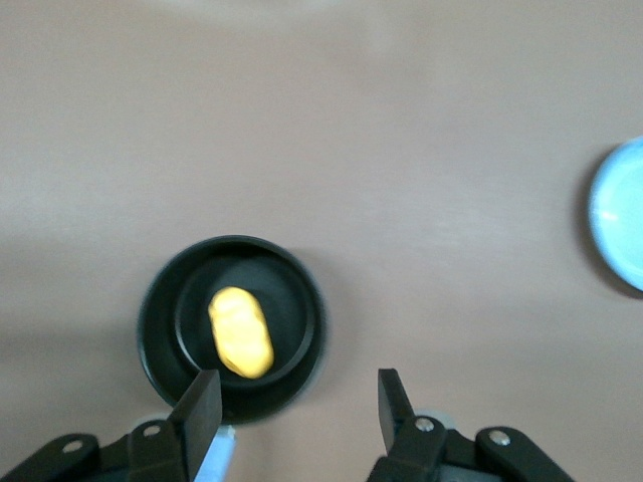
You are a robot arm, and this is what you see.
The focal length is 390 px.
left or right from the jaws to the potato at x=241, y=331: Left
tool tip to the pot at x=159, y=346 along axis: 21 cm
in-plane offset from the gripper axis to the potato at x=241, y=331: Left by 7 cm, then down by 5 cm
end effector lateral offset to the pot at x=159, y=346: Left by 15 cm
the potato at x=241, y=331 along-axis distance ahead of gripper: 20 cm
